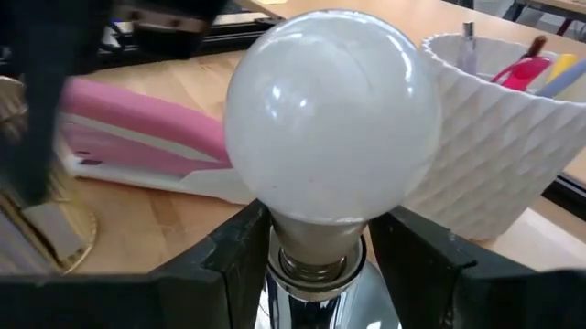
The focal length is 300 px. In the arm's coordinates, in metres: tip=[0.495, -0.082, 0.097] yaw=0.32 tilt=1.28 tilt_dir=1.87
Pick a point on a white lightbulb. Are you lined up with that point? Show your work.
White lightbulb: at (334, 120)
Going straight down, the gripper lands at: (300, 327)
Offset right in the picture ≈ -0.007 m, ignoring height (the point only appears right of the landing spot because of the viewpoint)
Offset up in the picture ≈ -0.026 m, ignoring height (the point only appears above the landing spot because of the viewpoint)
Picture right, in the arm's axes = (cos(yaw), sin(yaw)) = (cos(0.32), sin(0.32)) = (0.949, 0.315)
Picture up, in the arm's axes = (-sin(yaw), cos(yaw)) = (-0.315, 0.949)
Move = offset right × picture right + offset up × picture up = -0.007 × (0.949, 0.315) + (-0.026) × (-0.315, 0.949) = (0.002, -0.027) m
New position = tip + move = (0.495, -0.082) + (0.002, -0.027) = (0.497, -0.109) m
Length of the move = √(0.002² + (-0.027)²) = 0.027 m
Lined up (within 0.02 m)? 0.027 ≥ 0.02, so no
